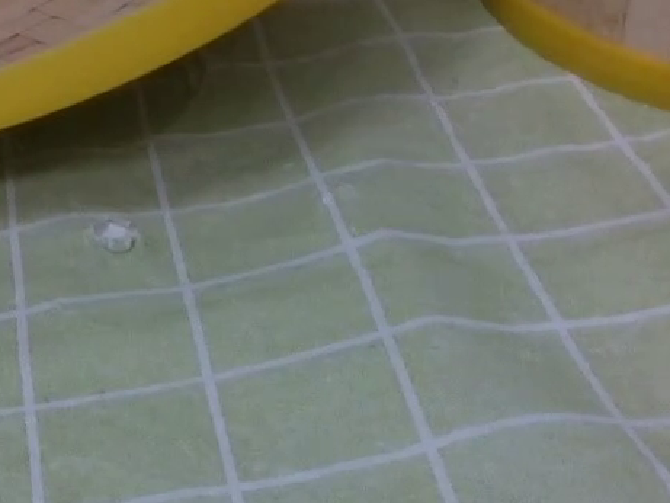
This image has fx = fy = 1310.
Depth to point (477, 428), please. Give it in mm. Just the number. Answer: 329
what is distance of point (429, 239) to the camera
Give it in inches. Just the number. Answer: 15.4
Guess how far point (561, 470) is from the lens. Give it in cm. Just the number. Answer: 31.9
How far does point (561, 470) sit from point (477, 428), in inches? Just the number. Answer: 0.9
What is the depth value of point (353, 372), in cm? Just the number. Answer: 34.6
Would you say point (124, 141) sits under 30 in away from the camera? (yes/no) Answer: Yes.
